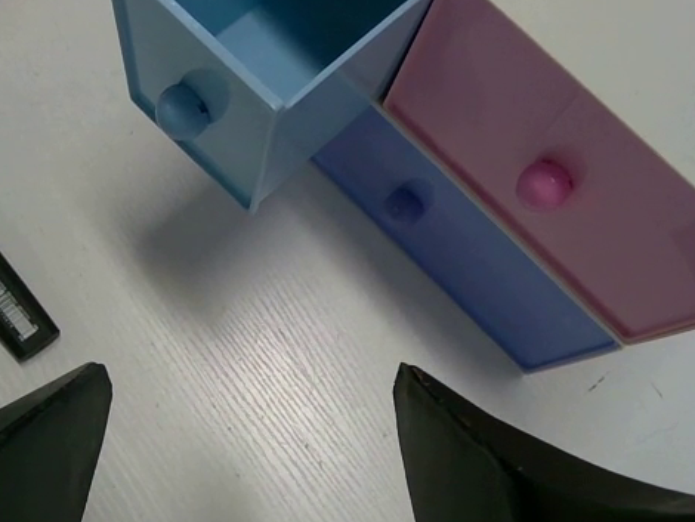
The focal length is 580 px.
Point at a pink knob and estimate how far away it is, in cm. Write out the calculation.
Position in the image: (546, 184)
Edge pixels: (526, 169), (561, 204)
Apparent size = √((561 − 526)² + (204 − 169)²) = 49 px
Real size ≈ 1.8 cm
Depth = focal length × real size / apparent size = 580 × 1.8 / 49 = 21.3 cm
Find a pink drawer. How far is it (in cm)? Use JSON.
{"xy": [598, 206], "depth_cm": 20.7}
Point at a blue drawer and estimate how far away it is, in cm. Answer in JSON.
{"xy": [463, 250], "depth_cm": 29.0}
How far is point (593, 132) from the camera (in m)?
0.190
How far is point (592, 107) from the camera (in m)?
0.183
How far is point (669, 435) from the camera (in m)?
0.326
